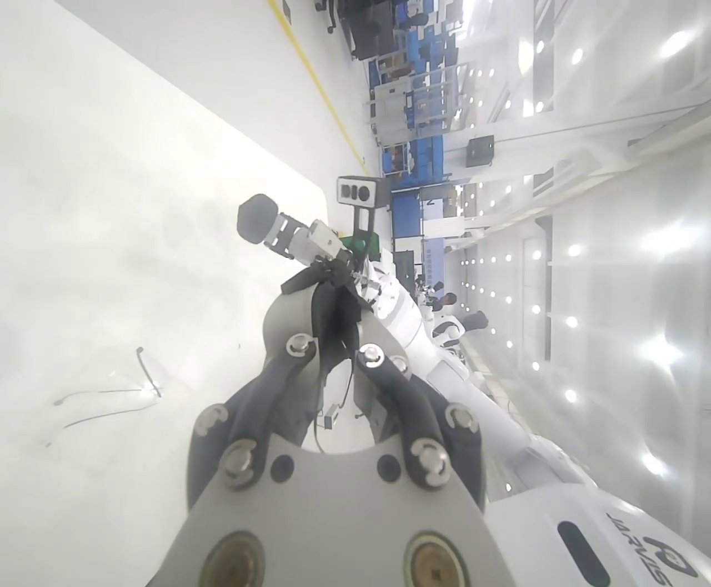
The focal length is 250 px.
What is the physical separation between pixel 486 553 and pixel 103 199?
1.223 ft

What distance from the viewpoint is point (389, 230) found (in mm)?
5998

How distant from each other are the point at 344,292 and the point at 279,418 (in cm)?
7.0

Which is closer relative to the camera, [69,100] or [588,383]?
[69,100]

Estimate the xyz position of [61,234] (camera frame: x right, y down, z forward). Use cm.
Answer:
(-25.5, -5.2, 22.5)

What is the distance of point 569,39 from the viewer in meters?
4.052

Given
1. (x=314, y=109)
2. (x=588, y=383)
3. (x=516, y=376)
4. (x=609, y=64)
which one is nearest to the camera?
(x=314, y=109)

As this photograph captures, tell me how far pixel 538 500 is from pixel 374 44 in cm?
494.6

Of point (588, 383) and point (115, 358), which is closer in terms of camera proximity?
point (115, 358)

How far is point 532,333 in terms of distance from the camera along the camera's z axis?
5.519 metres

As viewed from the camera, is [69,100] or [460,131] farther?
[460,131]

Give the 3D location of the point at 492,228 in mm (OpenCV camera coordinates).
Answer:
(3849, -1603, 6346)

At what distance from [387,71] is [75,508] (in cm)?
604.0

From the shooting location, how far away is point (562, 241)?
492.3cm

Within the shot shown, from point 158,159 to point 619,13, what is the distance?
20.782ft

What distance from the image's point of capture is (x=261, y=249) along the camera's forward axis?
50.5cm

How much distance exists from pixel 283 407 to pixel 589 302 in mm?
6225

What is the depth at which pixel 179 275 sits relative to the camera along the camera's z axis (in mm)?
332

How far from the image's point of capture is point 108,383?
0.834ft

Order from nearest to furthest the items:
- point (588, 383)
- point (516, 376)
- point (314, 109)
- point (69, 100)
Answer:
point (69, 100)
point (314, 109)
point (588, 383)
point (516, 376)

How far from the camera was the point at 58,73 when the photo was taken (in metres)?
0.227

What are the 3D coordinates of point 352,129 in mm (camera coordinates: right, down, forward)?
(153, -2363, 3617)

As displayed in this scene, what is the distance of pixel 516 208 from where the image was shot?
5.628 m
